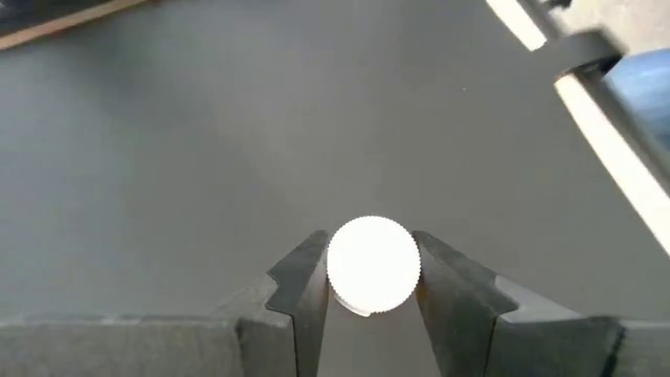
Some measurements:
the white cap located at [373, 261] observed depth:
8.9 centimeters
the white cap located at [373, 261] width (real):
2.4 centimeters
